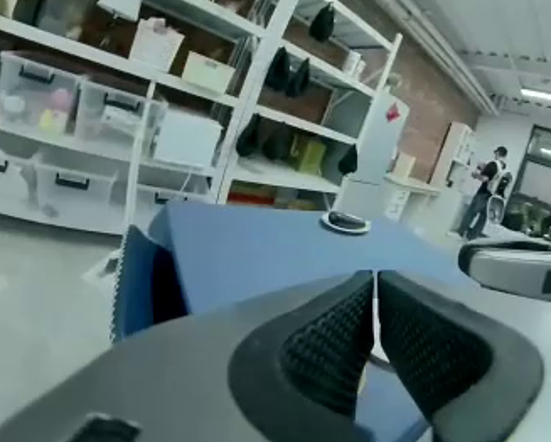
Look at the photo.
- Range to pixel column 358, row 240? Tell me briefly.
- Looks like 2.3 ft.
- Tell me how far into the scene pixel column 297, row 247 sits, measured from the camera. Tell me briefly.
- Its depth is about 2.0 ft.
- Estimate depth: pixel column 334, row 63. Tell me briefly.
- About 6.6 ft from the camera.
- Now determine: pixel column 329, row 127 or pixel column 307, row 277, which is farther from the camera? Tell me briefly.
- Pixel column 329, row 127 lies farther out.
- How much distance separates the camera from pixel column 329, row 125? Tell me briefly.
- About 7.1 ft.
